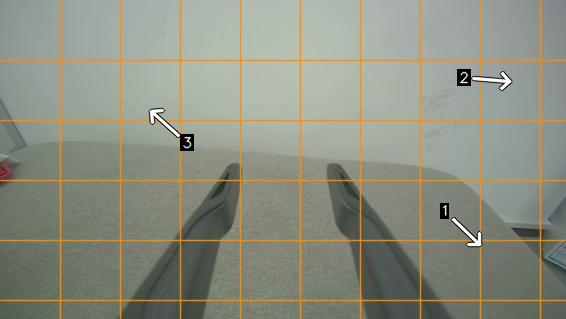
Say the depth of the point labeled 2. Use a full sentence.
Along the camera's viewing axis, the point labeled 2 is 51.1 centimeters out.
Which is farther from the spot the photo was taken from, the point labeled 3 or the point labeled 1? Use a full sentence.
Between the point labeled 1 and the point labeled 3, the one that lies farther from the camera is the point labeled 3.
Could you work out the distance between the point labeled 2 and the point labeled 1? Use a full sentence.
The 3D distance between the point labeled 2 and the point labeled 1 comes to 48.1 centimeters.
